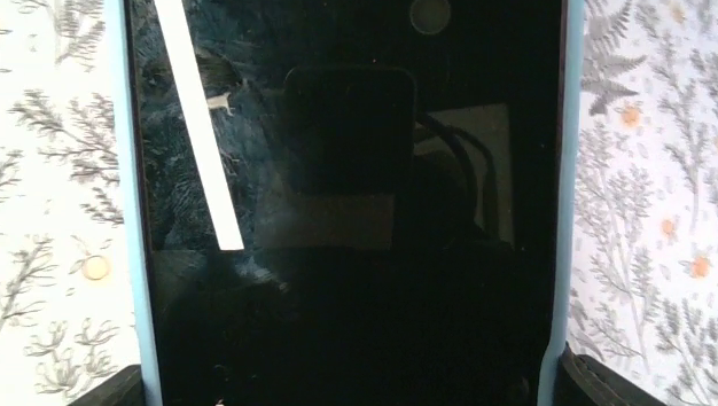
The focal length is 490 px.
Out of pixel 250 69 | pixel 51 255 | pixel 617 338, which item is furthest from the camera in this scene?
pixel 617 338

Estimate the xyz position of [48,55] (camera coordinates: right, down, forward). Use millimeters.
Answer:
(-116, -55, 181)

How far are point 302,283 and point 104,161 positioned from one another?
0.461 ft

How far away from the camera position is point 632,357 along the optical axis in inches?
11.83

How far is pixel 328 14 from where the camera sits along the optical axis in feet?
0.245

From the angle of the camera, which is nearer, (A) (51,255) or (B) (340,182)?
(B) (340,182)

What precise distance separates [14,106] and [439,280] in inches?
6.80

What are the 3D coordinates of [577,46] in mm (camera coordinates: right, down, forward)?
(35, -25, 80)

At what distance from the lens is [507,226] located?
0.268 ft

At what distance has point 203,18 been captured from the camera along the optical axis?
7.3 cm

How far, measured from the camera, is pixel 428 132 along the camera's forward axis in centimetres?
7.8

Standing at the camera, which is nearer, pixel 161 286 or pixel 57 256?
pixel 161 286

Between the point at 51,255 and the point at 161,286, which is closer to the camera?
the point at 161,286

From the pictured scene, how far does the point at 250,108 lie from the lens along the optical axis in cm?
7.6

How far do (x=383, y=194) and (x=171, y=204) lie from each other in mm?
33

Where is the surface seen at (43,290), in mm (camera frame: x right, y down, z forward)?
(-114, 32, 173)

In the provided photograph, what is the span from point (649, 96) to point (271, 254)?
0.334m

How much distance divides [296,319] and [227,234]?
0.059ft

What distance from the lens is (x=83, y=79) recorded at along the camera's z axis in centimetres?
18.5

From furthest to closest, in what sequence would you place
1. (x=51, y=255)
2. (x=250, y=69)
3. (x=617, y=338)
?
(x=617, y=338), (x=51, y=255), (x=250, y=69)

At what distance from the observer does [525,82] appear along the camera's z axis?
7.9 centimetres

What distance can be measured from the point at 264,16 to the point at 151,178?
30 mm

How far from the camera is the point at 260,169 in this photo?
77mm
